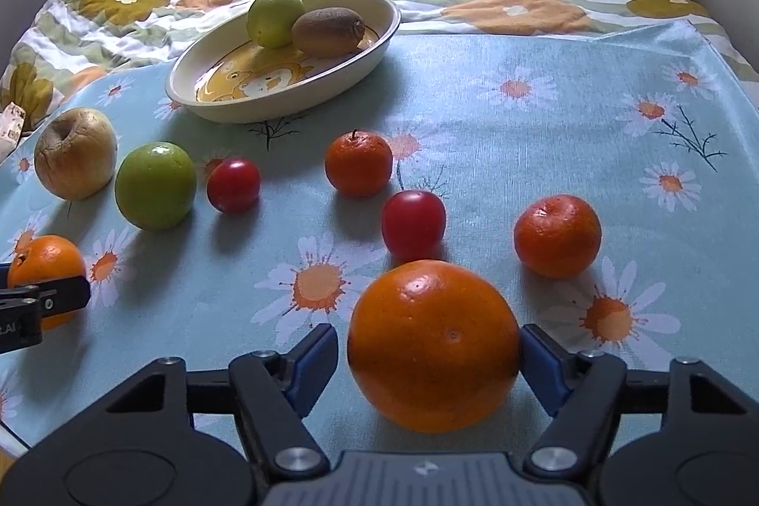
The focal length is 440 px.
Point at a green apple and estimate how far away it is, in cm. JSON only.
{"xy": [156, 181], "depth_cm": 21.3}
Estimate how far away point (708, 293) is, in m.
0.179
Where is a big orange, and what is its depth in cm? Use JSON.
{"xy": [433, 340], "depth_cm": 11.5}
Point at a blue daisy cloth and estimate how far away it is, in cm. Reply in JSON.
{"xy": [715, 263], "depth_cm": 18.9}
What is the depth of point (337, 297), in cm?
20.1
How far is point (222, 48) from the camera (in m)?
0.365
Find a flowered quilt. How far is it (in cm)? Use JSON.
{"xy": [133, 18], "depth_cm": 98.7}
